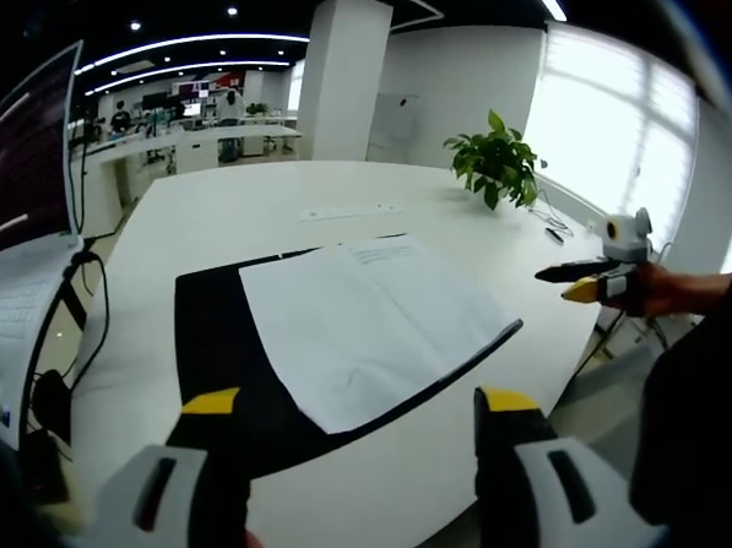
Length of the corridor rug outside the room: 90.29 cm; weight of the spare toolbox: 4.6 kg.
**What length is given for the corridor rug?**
90.29 cm

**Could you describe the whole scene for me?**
This is a bright office with a large white table in the foreground, where white paper lies on something flat and black. A leafy green plant stands near the window, an open laptop is on the left, and a hand on the right holds another gripper. Farther back there are more desks and a few people under bright ceiling lights.

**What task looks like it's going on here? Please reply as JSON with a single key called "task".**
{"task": "handling sheets of paper and a black folder on a white table with hand-held grippers"}

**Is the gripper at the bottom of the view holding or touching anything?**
Nothing, its jaws look empty

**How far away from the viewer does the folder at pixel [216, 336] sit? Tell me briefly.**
From where the picture was taken, the folder at pixel [216, 336] is about 270 mm away.

